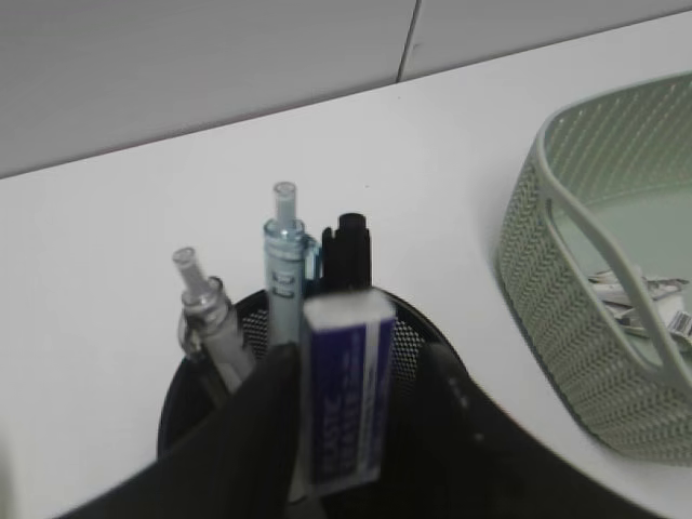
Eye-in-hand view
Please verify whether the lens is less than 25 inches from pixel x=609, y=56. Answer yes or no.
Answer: yes
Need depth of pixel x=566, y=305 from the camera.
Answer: In this image, the depth of pixel x=566, y=305 is roughly 8.6 inches.
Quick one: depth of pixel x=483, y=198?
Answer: The range from the camera to pixel x=483, y=198 is 12.2 inches.
